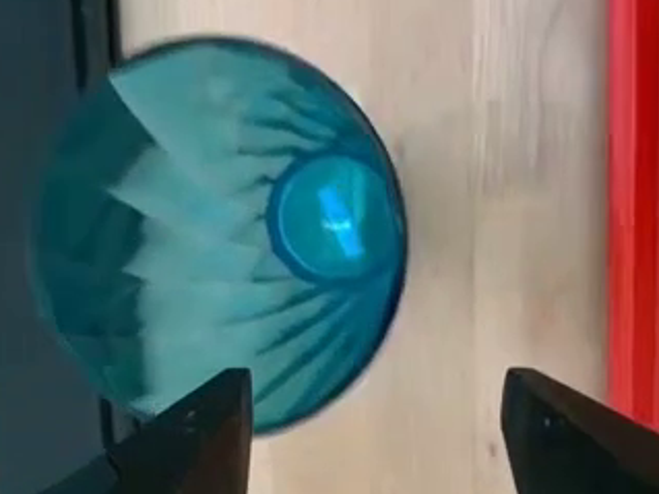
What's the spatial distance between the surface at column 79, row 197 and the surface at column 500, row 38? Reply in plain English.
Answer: The surface at column 79, row 197 and the surface at column 500, row 38 are 19.1 cm apart.
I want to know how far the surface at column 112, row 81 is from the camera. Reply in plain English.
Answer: Along the camera's viewing axis, the surface at column 112, row 81 is 15.3 cm out.
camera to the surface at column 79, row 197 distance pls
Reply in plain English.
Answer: The surface at column 79, row 197 appears at a camera distance of 16.2 cm.
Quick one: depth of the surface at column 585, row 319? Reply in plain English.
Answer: The image puts the surface at column 585, row 319 at a depth of 28.3 cm.
